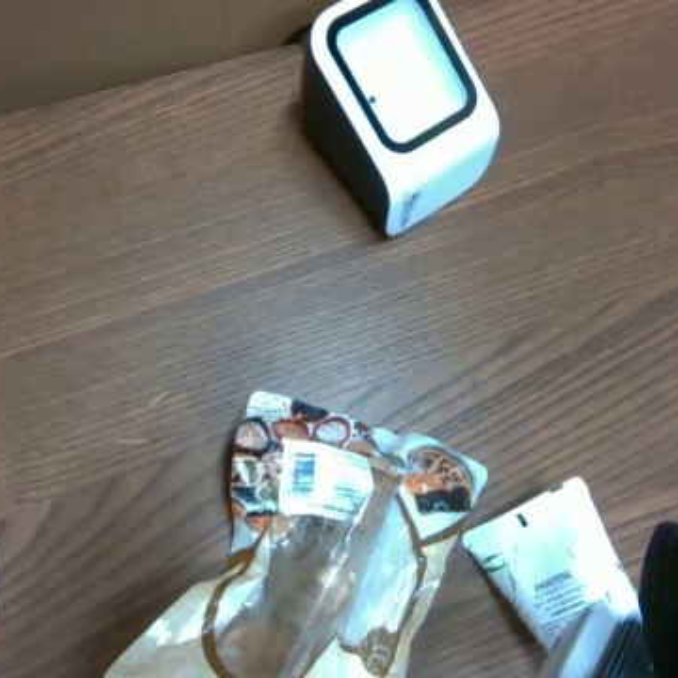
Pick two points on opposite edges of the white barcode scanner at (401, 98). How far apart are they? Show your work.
Real size ≈ 10.5 cm
Opposite edges: (317, 147), (467, 61)
Size in pixels = √((467 - 317)² + (147 - 61)²) = 173 px
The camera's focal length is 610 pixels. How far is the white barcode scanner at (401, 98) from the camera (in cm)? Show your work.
Distance = focal length · real size / size in pixels = 610 · 10.5 / 173 = 37.0 cm
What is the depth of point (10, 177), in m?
0.40
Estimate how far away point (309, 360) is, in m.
0.38
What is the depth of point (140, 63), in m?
0.41
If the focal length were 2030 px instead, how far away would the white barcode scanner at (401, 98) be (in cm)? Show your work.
Distance = focal length · real size / size in pixels = 2030 · 10.5 / 173 = 123.2 cm
